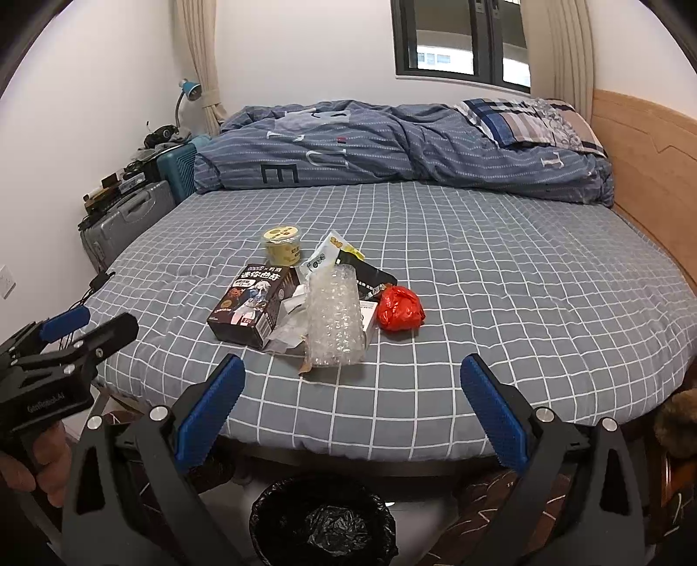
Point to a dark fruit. not visible
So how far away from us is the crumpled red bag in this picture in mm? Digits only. 363
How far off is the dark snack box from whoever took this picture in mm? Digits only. 375
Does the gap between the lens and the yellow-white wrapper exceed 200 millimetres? yes
